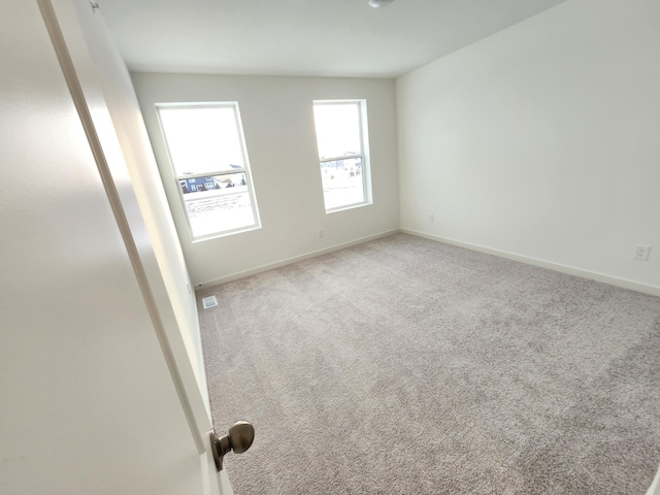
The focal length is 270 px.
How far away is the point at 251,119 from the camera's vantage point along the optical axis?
120 inches

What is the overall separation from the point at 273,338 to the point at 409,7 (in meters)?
2.69

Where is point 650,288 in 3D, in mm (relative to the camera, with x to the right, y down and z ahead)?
(2608, 332, 2188)

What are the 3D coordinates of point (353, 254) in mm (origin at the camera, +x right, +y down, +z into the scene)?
(329, 95, 3812)

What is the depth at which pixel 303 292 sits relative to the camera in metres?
2.92

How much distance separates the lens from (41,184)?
233mm

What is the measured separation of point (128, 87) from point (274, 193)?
5.55 ft

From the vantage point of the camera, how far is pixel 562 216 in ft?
8.50

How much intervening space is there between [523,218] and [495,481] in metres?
2.59

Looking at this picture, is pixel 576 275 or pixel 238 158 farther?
pixel 238 158

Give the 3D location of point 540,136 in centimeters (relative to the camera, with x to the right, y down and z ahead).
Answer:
(202, -106, 257)

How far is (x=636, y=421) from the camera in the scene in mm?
1290

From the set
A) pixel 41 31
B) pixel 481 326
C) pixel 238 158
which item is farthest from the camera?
pixel 238 158

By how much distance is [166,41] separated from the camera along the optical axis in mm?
2018

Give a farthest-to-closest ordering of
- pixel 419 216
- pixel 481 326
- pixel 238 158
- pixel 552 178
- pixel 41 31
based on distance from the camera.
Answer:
pixel 419 216
pixel 238 158
pixel 552 178
pixel 481 326
pixel 41 31

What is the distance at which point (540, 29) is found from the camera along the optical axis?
7.73 ft

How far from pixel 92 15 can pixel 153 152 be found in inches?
59.5

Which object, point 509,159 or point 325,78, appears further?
point 325,78

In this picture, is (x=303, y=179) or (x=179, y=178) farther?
(x=303, y=179)

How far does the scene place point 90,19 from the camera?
3.82 feet

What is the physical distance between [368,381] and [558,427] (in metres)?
0.95

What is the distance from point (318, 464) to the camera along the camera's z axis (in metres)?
1.26

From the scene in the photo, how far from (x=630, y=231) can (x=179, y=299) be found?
3.49m
